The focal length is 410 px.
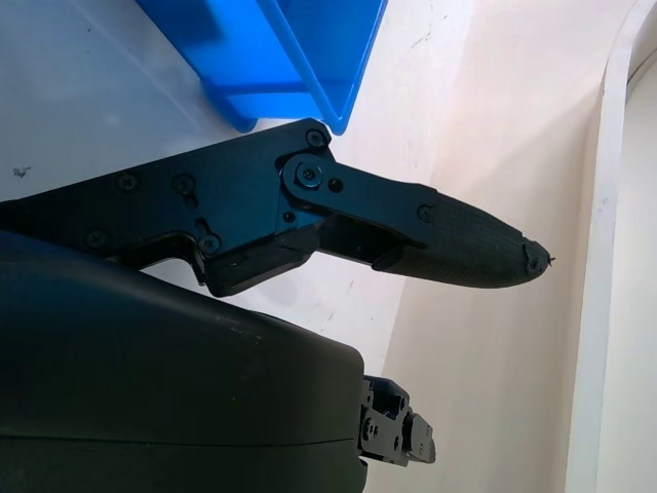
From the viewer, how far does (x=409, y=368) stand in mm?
694

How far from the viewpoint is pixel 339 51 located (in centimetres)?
20.9

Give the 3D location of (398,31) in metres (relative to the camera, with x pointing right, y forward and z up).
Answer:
(0.063, 0.408, 0.220)

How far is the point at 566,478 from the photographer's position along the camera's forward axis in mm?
480

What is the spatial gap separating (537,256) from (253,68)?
157 mm

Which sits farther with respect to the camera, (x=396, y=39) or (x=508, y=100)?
(x=508, y=100)

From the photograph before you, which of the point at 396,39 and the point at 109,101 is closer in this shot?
the point at 109,101

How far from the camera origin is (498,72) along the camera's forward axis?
65.8 cm

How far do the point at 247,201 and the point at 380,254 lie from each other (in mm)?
34

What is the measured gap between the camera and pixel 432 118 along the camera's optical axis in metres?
0.543

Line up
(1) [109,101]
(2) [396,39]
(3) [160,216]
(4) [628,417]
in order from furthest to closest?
(4) [628,417] → (2) [396,39] → (1) [109,101] → (3) [160,216]

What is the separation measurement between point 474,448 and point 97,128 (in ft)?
2.277

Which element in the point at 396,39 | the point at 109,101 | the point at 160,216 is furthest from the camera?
the point at 396,39

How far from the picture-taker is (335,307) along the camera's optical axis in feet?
1.333

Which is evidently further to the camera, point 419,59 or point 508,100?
point 508,100

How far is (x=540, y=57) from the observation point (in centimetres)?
63.8

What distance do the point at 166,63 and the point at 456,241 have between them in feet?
0.599

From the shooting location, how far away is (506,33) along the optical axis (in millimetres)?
648

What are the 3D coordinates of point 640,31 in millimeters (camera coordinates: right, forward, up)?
(426, 563, 304)

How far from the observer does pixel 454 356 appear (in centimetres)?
68.5

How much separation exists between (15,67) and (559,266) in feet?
2.290

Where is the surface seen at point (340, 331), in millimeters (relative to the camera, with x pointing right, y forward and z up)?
(3, 426, -88)

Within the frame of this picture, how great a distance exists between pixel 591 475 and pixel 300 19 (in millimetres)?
566
